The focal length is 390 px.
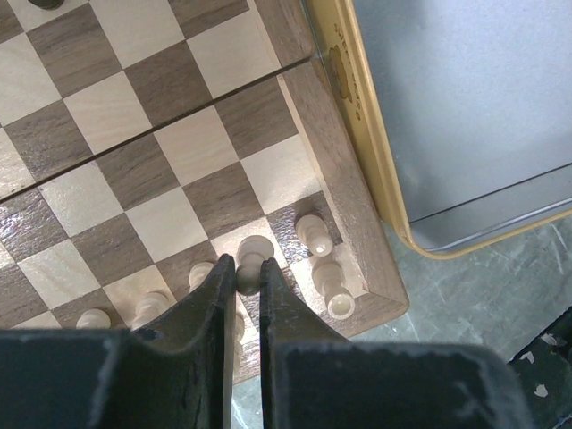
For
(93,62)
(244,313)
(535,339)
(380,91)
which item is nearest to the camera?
(244,313)

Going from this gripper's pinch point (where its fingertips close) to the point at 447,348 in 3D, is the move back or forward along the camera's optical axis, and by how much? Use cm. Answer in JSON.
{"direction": "back", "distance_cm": 11.4}

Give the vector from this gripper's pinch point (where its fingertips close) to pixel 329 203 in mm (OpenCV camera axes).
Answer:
(34, -24, 45)

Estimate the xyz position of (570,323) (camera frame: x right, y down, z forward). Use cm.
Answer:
(18.7, 7.1, 25.9)

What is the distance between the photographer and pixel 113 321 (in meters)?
0.20

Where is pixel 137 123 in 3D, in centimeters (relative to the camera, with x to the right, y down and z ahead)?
(-6.8, -4.2, 17.3)

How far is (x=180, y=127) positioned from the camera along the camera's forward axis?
0.18 meters

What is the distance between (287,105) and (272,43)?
2.7 cm

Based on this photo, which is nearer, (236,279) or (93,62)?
(236,279)

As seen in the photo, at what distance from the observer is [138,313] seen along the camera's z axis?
0.631ft

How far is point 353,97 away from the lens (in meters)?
0.17

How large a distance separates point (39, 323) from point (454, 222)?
8.88 inches

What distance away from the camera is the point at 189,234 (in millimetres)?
190

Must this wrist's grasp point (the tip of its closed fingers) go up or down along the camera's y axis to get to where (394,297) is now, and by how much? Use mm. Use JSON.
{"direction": "down", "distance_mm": 27}

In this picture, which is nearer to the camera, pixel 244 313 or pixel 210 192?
pixel 244 313

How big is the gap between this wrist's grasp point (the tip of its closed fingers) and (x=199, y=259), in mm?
56

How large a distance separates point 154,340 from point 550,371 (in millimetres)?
297

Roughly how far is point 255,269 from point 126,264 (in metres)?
0.10

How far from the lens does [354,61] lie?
154 mm

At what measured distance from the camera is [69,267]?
0.618ft

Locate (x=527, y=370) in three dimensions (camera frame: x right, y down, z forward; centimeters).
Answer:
(16.4, 10.6, 26.7)

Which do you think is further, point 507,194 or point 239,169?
point 507,194

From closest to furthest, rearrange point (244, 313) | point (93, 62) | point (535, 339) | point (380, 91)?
point (244, 313) → point (93, 62) → point (380, 91) → point (535, 339)

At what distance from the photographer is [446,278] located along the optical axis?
0.792 feet

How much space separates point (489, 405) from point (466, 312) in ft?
0.80

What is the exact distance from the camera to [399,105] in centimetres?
20.6

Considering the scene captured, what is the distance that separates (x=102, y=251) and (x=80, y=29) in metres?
0.10
